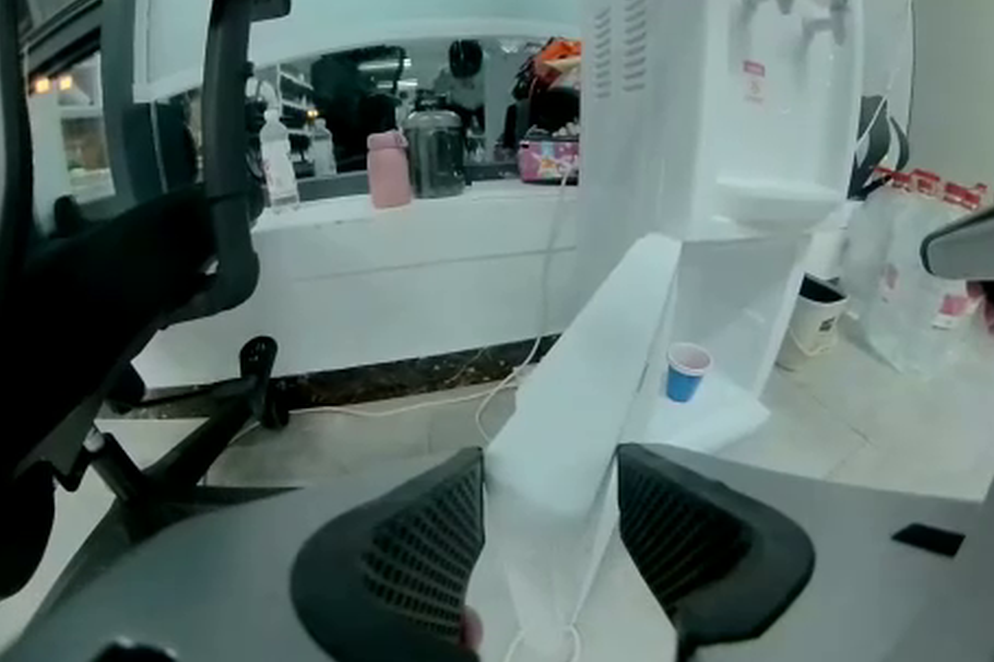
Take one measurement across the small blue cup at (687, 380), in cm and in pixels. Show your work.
Real size ~ 9.1 cm
Endpoints: (685, 401), (691, 344)
Size in pixels = sqrt((691 - 685)**2 + (401 - 344)**2) = 57 px
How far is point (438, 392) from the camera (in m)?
0.631
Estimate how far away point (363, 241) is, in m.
0.491
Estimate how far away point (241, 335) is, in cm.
46.6
